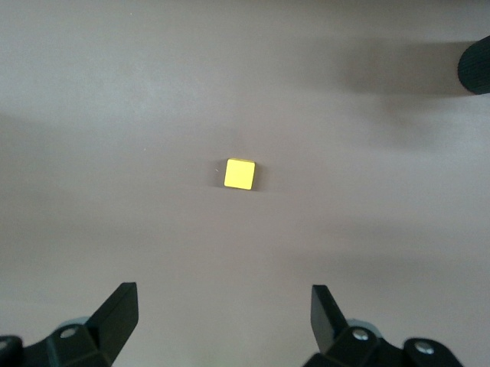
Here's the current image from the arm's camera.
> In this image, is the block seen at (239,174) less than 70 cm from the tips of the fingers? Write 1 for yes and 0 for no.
1
